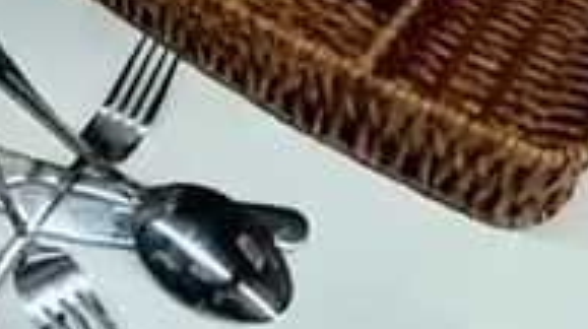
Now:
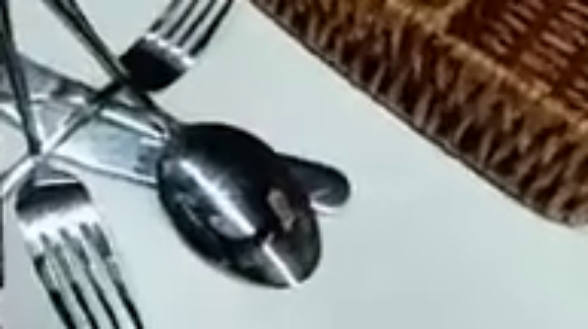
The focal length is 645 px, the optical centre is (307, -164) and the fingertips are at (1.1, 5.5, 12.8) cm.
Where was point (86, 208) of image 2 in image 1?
[78, 277]
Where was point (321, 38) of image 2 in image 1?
[261, 90]
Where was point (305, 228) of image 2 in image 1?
[275, 266]
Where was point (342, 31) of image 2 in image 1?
[279, 82]
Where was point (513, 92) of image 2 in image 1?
[440, 122]
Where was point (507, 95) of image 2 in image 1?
[435, 125]
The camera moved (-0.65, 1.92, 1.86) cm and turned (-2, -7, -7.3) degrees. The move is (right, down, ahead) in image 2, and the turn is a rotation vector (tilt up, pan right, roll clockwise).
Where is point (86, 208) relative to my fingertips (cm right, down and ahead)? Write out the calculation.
Match in image 1: (78, 277)
Lens distortion: too large to triangulate
Estimated depth ≈ 18.0 cm
Right of the camera ≈ -7.4 cm
Down from the camera ≈ 12.5 cm
Offset = (right, down, depth) - fingertips = (-7.4, 12.5, 18.0) - (1.1, 5.5, 12.8) = (-8.5, 7.0, 5.2) cm
Would the fingertips close on that exact spot? no
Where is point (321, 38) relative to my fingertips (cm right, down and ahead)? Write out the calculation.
Match in image 1: (261, 90)
Lens distortion: too large to triangulate
Estimated depth ≈ 25.5 cm
Right of the camera ≈ 0.5 cm
Down from the camera ≈ 8.3 cm
Offset = (right, down, depth) - fingertips = (0.5, 8.3, 25.5) - (1.1, 5.5, 12.8) = (-0.6, 2.8, 12.7) cm
Would the fingertips close on that exact spot? no
